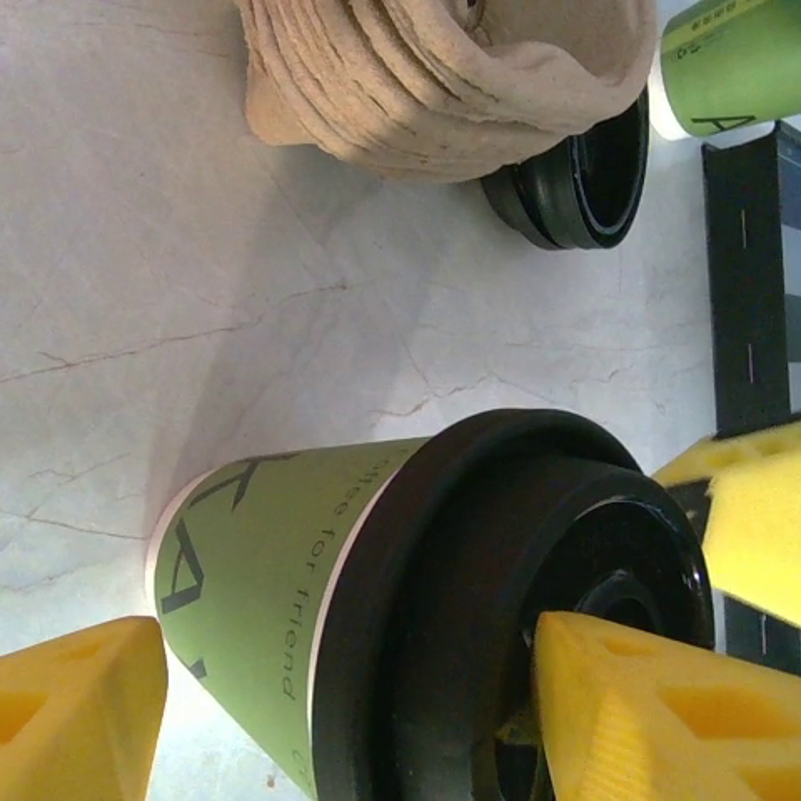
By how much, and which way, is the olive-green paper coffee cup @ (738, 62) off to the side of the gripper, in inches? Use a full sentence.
The lateral offset of the olive-green paper coffee cup @ (738, 62) from the gripper fingertips is 7.6 in right.
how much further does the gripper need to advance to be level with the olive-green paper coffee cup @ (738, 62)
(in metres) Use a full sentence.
Depth-wise, along the approach, the olive-green paper coffee cup @ (738, 62) lies in front of the fingers by 0.289 m.
